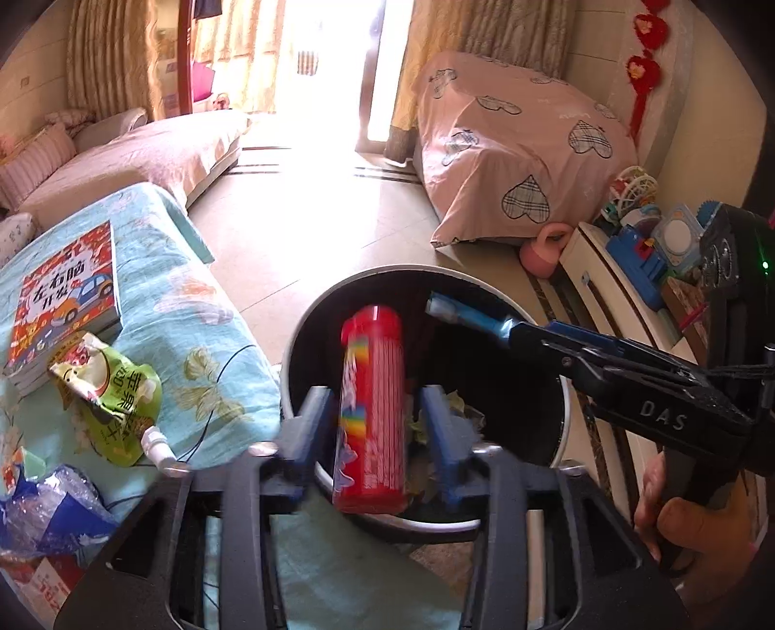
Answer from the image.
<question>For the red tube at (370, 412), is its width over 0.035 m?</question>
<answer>No.</answer>
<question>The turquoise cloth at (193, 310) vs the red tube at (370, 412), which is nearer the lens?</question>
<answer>The red tube.</answer>
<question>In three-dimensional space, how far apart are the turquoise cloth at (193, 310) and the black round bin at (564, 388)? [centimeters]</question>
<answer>29.6 cm.</answer>
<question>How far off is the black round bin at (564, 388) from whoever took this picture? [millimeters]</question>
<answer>182 mm.</answer>
